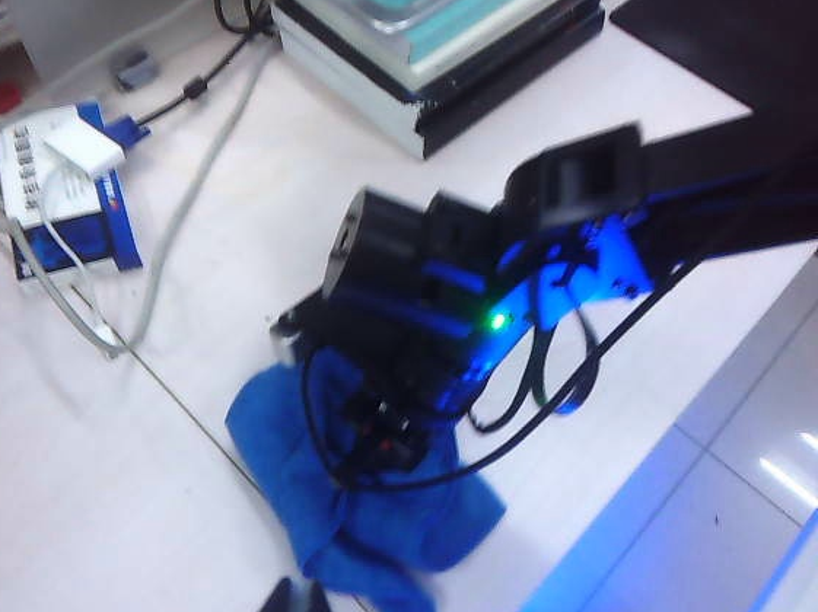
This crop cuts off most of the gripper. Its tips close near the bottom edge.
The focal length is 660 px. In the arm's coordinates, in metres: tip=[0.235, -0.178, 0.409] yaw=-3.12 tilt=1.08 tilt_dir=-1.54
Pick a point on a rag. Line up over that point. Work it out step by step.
Rag: pixel (366, 519)
Going straight down, the gripper lands: below the image
Offset right in the image ≈ 0.004 m
Offset up in the image ≈ 0.110 m
Image right, in the arm's axes = (cos(yaw), sin(yaw)) = (cos(-3.12), sin(-3.12)) = (-1.000, -0.022)
Image up, in the arm's axes = (-sin(yaw), cos(yaw)) = (0.022, -1.000)
Move = offset right · image right + offset up · image up = 0.004 · (-1.000, -0.022) + 0.110 · (0.022, -1.000) = (-0.002, -0.110) m
Target = tip + move = (0.235, -0.178) + (-0.002, -0.110) = (0.233, -0.288) m
Length of the move = √((-0.002)² + (-0.110)²) = 0.110 m
Already lined up (within 0.02 m)? 0.110 ≥ 0.02, so no
